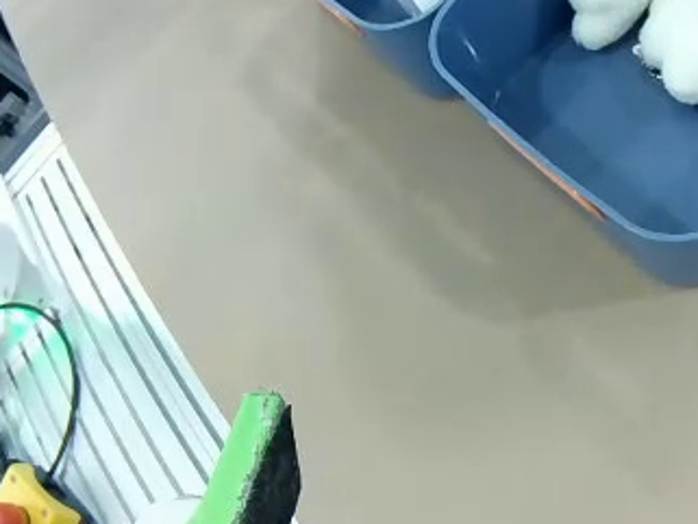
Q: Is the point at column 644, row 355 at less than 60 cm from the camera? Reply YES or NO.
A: YES
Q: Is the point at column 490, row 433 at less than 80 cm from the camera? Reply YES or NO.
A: YES
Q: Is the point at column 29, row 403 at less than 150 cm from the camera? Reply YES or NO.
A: YES
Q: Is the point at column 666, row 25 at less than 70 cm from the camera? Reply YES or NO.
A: YES
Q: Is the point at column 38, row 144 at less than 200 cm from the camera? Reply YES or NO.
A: YES
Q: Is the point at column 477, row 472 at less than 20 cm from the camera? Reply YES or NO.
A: NO
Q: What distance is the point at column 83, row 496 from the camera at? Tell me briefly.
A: The point at column 83, row 496 has a depth from the camera of 71.4 cm.
